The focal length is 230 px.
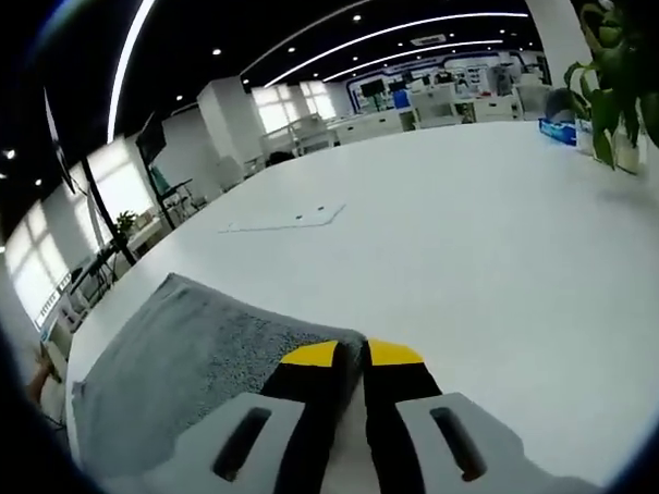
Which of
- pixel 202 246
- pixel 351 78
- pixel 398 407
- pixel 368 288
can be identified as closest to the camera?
pixel 398 407

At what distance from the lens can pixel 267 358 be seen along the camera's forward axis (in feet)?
0.430

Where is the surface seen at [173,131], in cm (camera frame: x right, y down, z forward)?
(-339.5, -240.8, 363.9)

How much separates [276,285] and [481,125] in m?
0.693

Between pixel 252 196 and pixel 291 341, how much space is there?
546 millimetres

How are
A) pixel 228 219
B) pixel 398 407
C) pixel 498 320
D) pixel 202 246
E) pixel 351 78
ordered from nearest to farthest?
pixel 398 407
pixel 498 320
pixel 202 246
pixel 228 219
pixel 351 78

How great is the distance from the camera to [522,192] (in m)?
0.183

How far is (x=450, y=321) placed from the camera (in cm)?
11.6

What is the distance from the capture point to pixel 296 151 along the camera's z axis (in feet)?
8.000

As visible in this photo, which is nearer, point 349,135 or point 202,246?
point 202,246

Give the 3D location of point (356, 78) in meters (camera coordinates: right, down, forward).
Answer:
(0.680, -4.693, 5.171)

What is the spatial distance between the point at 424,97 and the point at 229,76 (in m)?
3.907

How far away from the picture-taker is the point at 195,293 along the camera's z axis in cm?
23.3

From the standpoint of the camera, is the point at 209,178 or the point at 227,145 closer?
the point at 227,145

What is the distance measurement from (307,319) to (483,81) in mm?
3557

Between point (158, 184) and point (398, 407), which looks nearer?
point (398, 407)

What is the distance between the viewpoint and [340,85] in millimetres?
5344

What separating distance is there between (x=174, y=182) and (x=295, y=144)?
296.2cm

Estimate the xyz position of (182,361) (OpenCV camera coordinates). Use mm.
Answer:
(-130, 101, 153)

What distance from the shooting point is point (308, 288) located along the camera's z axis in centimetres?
19.0

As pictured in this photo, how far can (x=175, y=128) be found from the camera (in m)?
3.667

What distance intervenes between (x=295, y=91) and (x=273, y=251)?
673.2 centimetres

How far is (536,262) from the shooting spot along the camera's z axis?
11.4 centimetres
